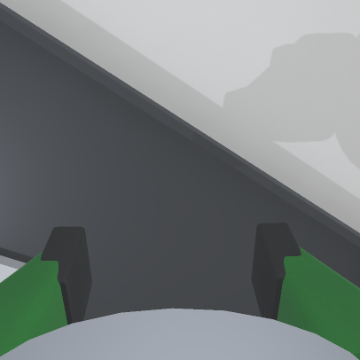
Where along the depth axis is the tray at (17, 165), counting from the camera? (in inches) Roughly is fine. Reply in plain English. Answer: The tray at (17, 165) sits about 6 in away.
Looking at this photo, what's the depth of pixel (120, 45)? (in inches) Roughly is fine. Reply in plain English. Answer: The camera is 5 in from pixel (120, 45).
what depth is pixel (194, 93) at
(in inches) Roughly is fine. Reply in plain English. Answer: 6 in or so.
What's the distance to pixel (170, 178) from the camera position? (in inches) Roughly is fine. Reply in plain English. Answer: Close to 6 in.
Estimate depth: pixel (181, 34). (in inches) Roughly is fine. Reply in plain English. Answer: It's roughly 5 in from the lens.
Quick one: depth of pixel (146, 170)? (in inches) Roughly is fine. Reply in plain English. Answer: I'd say 6 in.
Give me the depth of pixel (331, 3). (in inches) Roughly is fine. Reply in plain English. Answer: It's about 6 in away.
